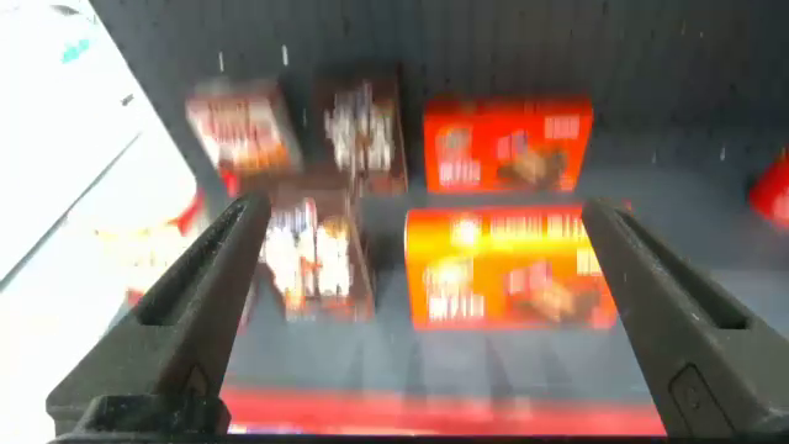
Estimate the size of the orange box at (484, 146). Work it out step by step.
Real size ~ 17.3 cm
Edges: (424, 146), (586, 146)
Size in the image = 586 - 424 = 162 px
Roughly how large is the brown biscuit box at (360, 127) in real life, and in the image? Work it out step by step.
Real size ~ 13.2 cm
Edges: (355, 76), (367, 191)
Size in the image = sqrt((367 - 355)**2 + (191 - 76)**2) = 116 px
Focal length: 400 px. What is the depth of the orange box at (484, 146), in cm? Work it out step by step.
Distance = focal length * real size / size in the image = 400 * 17.3 / 162 = 42.7 cm
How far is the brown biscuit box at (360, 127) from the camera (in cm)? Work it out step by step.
Distance = focal length * real size / size in the image = 400 * 13.2 / 116 = 45.5 cm
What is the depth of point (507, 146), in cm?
43.9
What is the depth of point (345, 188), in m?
0.28
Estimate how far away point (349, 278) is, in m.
0.34
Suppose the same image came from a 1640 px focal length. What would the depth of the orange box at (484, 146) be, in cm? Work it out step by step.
Distance = focal length * real size / size in the image = 1640 * 17.3 / 162 = 175.1 cm
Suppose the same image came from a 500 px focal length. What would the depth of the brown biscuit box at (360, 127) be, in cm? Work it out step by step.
Distance = focal length * real size / size in the image = 500 * 13.2 / 116 = 56.9 cm
